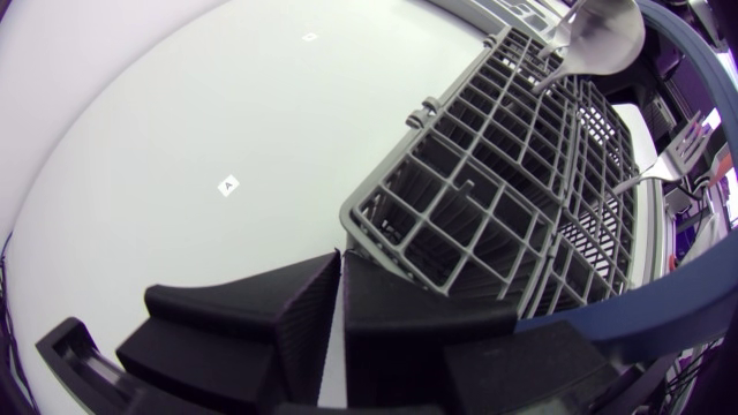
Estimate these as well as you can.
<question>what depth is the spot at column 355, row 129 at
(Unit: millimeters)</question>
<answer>251 millimeters</answer>
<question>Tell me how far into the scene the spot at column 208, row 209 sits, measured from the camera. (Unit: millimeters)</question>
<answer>204 millimeters</answer>
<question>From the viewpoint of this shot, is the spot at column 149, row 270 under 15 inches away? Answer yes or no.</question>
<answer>yes</answer>
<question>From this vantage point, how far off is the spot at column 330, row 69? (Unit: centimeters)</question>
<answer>28.8 centimeters</answer>
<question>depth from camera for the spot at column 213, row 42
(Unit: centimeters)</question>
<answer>31.3 centimeters</answer>
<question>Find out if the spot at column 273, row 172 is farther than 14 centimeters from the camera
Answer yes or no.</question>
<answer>yes</answer>
